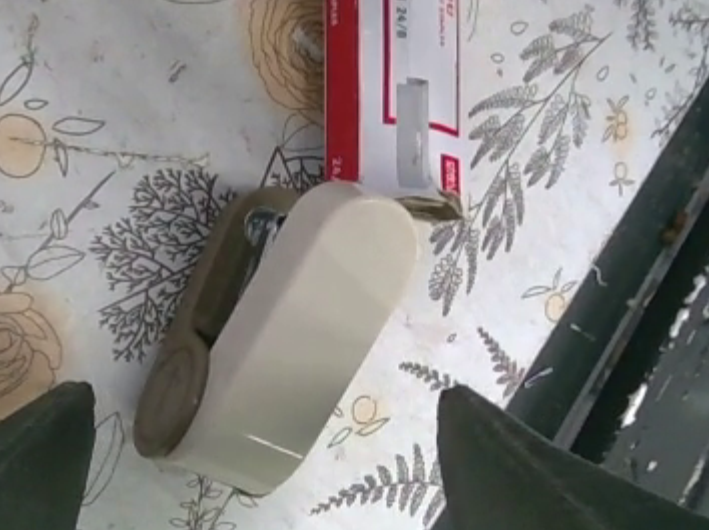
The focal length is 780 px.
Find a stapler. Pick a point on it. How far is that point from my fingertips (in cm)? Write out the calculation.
Where the fingertips would meet: at (261, 400), depth ≈ 14.9 cm
Stapler: at (297, 287), depth ≈ 13.8 cm
Ahead = object depth − fingertip depth = 13.8 − 14.9 = -1.1 cm
Right of the fingertips ≈ 0.7 cm
Down from the fingertips ≈ -2.1 cm
Distance = √(ahead² + right² + down²) = √((-1.1)² + 0.7² + (-2.1)²) = 2.5 cm
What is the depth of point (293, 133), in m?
0.186
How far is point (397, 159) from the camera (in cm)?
17.8
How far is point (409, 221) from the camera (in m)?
0.140
